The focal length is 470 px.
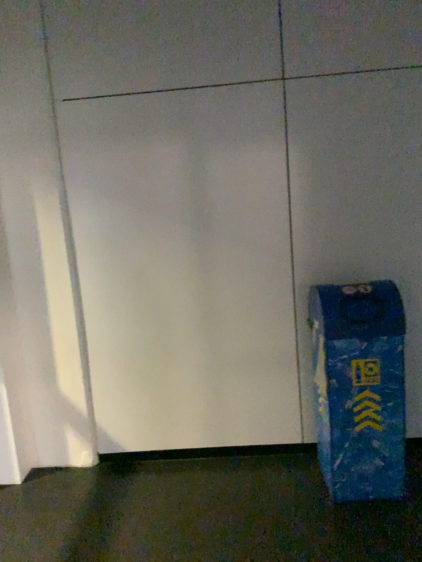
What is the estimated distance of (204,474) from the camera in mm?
2721

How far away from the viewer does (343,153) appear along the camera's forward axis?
2523 millimetres

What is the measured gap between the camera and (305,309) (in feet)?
8.48

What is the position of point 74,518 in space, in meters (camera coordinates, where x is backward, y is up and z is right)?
(-2.36, -1.23, -0.68)

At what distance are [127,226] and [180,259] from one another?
35cm

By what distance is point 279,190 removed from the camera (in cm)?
257

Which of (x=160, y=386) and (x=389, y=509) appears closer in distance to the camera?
(x=389, y=509)

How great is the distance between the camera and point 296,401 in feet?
9.07

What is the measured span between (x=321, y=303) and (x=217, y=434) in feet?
3.61

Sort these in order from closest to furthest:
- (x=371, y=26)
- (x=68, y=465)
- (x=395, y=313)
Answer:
1. (x=395, y=313)
2. (x=371, y=26)
3. (x=68, y=465)

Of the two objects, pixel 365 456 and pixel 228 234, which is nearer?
pixel 365 456

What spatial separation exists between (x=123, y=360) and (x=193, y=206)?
999mm

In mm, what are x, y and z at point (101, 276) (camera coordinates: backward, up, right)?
(-2703, -10, -631)

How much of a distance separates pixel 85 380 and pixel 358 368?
5.14ft

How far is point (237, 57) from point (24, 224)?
4.89ft

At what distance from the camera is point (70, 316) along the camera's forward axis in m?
2.72

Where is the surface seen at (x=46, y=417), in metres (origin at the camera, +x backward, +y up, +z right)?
(-2.82, -0.86, -0.99)

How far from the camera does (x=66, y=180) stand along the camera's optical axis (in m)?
2.61

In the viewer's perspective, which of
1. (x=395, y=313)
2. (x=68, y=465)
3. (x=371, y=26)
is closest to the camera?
(x=395, y=313)

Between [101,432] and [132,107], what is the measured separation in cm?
191

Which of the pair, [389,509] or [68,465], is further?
[68,465]

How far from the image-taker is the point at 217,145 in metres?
2.56

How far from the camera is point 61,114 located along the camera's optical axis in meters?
2.56
